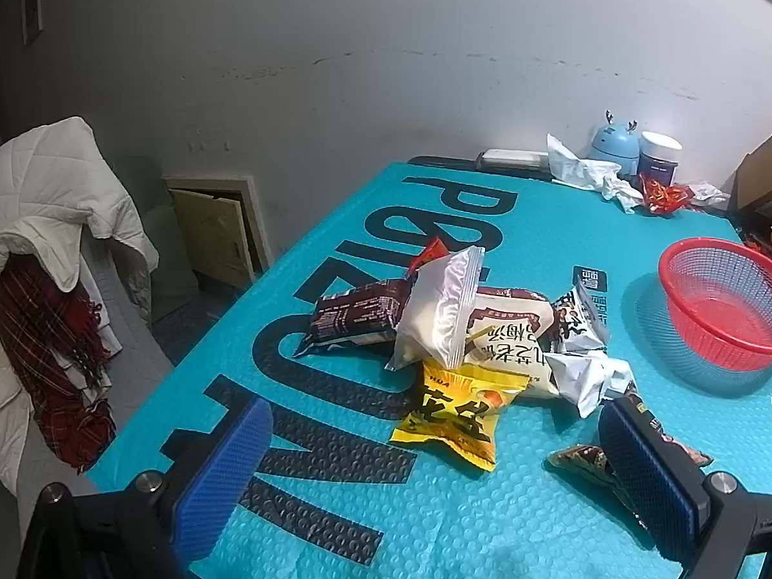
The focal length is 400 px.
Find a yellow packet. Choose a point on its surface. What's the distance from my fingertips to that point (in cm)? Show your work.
Where the fingertips would meet: pixel (430, 387), depth ≈ 13.1 cm
Yellow packet: pixel (463, 401), depth ≈ 24.2 cm
Forward = object depth - fingertip depth = 24.2 - 13.1 = 11.1 cm
Right of the fingertips ≈ 2.1 cm
Down from the fingertips ≈ 3.9 cm
Total distance = √(forward² + right² + down²) = √(11.1² + 2.1² + 3.9²) = 12.0 cm
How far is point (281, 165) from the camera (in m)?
0.849
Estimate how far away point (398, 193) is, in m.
0.558
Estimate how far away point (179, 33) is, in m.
0.695
